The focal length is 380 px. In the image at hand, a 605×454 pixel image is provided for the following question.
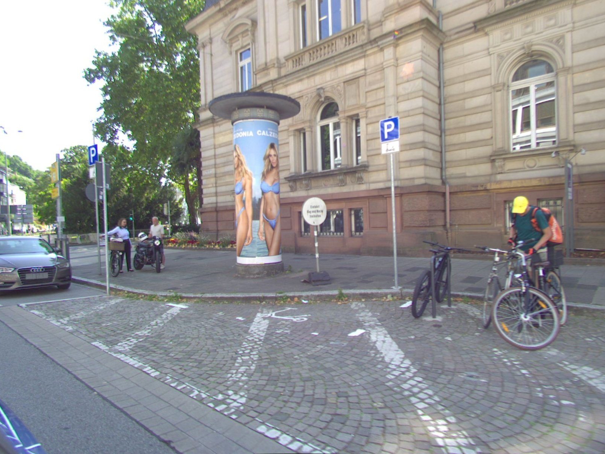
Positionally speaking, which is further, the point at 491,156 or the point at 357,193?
the point at 357,193

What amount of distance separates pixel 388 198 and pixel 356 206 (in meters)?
1.31

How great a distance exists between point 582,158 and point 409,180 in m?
4.30

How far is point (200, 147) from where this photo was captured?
68.5ft

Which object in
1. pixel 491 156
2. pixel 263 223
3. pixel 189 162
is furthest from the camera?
pixel 189 162

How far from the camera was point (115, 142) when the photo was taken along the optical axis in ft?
97.8

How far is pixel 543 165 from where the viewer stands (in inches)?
402

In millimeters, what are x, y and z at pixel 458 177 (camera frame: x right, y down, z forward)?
(4840, -1499, 11675)

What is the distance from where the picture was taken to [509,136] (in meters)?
10.9

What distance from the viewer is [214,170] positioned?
20.2 metres

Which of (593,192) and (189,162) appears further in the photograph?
(189,162)

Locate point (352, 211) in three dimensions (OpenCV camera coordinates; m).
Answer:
(1.71, -0.51, 12.98)

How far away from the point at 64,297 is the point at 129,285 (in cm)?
138

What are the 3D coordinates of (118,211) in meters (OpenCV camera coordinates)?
(-23.79, -1.93, 48.78)

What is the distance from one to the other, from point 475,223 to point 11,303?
11946 millimetres

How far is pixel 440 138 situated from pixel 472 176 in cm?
156

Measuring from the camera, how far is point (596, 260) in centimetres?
824

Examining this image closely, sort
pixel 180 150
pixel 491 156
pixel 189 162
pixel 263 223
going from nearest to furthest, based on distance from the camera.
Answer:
pixel 263 223, pixel 491 156, pixel 180 150, pixel 189 162

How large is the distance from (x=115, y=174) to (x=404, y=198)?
1750 inches

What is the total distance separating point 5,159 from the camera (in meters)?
40.5

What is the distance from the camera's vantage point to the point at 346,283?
309 inches

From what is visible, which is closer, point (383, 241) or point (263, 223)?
point (263, 223)

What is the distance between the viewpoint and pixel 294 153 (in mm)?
14407
